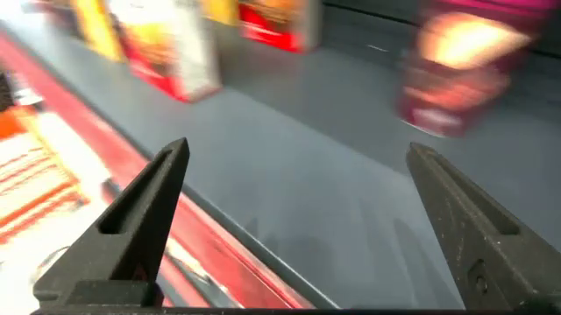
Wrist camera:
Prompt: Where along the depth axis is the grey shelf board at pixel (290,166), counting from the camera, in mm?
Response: The z-distance from the camera to the grey shelf board at pixel (290,166) is 229 millimeters.

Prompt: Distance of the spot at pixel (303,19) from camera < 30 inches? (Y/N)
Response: Y

